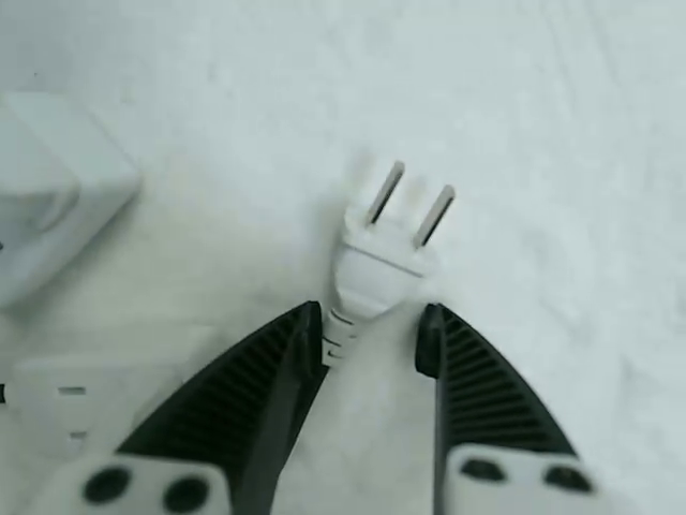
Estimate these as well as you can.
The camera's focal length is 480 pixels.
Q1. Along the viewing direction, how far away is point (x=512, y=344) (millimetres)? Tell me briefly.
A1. Point (x=512, y=344) sits 118mm from the camera.

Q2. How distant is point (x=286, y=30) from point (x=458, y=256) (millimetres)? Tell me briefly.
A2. From point (x=458, y=256) to point (x=286, y=30) it is 63mm.

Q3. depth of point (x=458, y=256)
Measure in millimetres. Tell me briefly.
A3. Looking through the camera, point (x=458, y=256) is about 114mm away.

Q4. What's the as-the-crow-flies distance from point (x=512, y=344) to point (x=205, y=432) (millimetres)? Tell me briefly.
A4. Between point (x=512, y=344) and point (x=205, y=432), the distance is 73mm.

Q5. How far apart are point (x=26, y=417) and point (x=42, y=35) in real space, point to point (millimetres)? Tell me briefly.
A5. The straight-line distance between point (x=26, y=417) and point (x=42, y=35) is 97mm.

